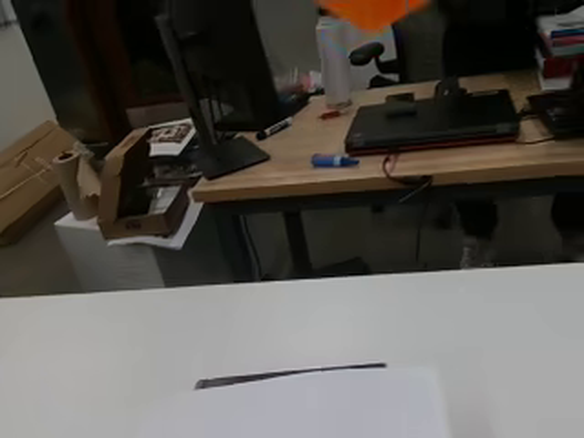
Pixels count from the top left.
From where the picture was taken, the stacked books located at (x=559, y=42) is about 4.3 ft away.
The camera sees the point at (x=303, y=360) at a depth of 1.9 ft.
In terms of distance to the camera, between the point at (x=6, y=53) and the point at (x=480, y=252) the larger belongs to the point at (x=6, y=53).
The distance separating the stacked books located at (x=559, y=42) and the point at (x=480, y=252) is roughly 2.9 ft.
